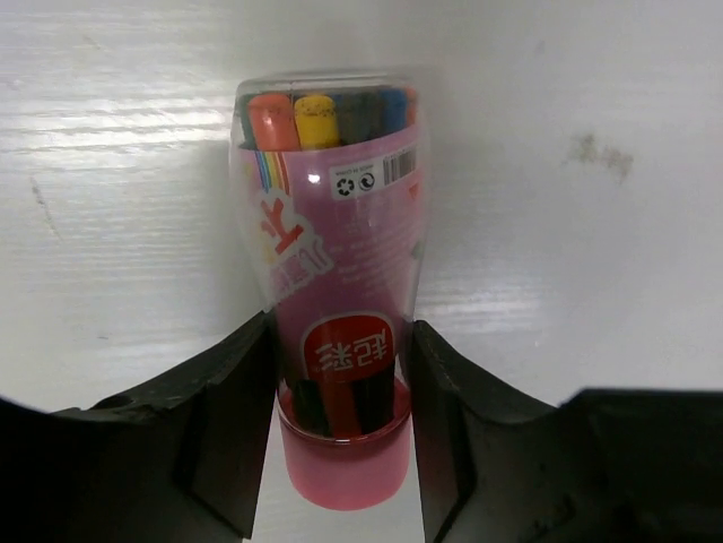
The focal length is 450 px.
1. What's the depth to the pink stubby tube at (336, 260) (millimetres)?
102 mm
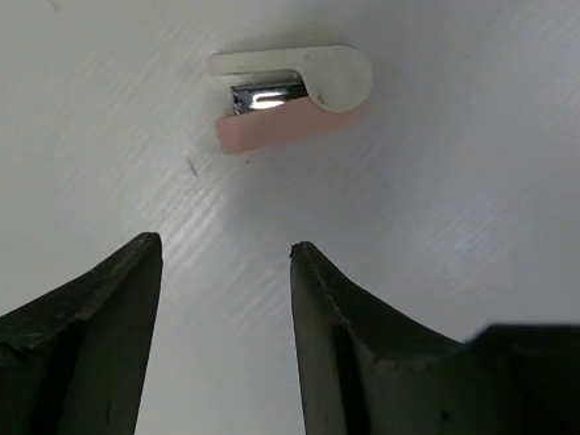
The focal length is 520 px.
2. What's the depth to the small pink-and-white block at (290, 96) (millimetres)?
207 mm
